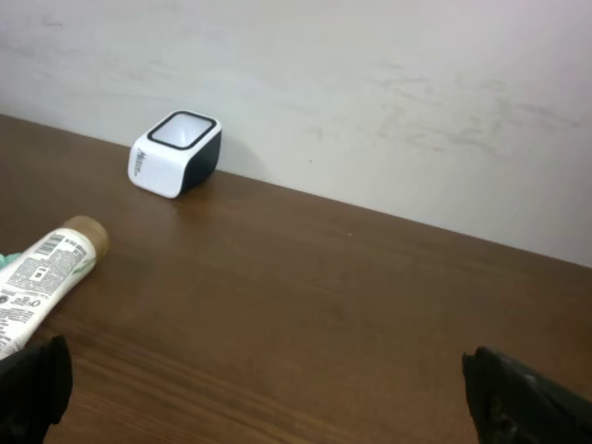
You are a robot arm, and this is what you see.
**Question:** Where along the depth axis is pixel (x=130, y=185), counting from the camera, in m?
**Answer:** approx. 0.545 m

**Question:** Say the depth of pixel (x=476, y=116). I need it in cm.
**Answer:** approx. 55.8 cm

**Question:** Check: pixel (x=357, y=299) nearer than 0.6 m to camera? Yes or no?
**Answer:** yes

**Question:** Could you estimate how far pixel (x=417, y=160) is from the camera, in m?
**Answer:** approx. 0.599 m

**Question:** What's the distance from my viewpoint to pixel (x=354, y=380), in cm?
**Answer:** approx. 32.9 cm

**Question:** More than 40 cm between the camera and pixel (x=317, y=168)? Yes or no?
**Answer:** yes

